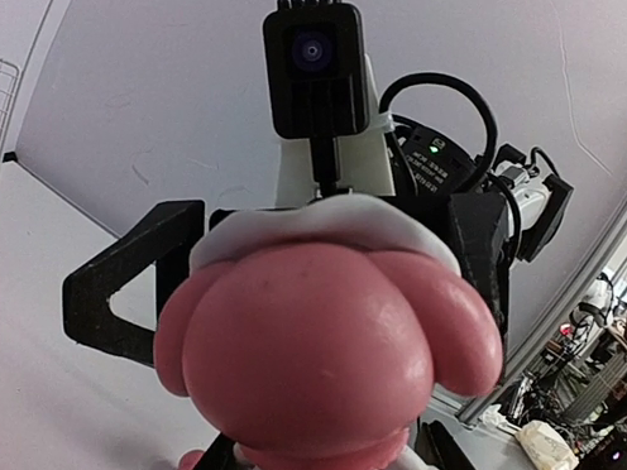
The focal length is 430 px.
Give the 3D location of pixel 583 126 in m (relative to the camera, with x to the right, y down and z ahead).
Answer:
(0.441, -0.176, 0.592)

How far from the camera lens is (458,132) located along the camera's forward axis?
2.065 feet

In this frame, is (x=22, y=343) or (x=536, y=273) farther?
(x=536, y=273)

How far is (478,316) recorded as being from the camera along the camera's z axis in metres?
0.061

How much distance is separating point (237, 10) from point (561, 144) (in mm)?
569

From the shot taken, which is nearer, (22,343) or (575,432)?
(22,343)

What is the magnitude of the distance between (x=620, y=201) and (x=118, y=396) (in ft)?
2.675

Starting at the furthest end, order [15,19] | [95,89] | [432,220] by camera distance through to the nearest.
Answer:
[95,89] > [15,19] > [432,220]

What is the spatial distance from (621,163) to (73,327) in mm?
784

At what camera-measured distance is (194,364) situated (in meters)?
0.058

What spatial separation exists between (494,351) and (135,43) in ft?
2.542

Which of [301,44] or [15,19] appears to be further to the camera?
[15,19]

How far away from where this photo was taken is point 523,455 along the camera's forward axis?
73.0 cm

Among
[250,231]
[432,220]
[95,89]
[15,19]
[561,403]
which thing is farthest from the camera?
[561,403]

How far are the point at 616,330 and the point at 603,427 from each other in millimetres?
711

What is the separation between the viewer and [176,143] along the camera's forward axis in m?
0.699

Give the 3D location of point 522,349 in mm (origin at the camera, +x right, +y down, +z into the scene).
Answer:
(376, 209, 696)

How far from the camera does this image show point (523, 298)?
0.686 m

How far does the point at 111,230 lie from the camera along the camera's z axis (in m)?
0.726

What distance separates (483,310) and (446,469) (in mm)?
35

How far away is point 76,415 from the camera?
1.266 feet

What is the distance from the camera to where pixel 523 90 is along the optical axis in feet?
1.948

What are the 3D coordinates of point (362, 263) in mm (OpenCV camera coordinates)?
(7, 4, 60)
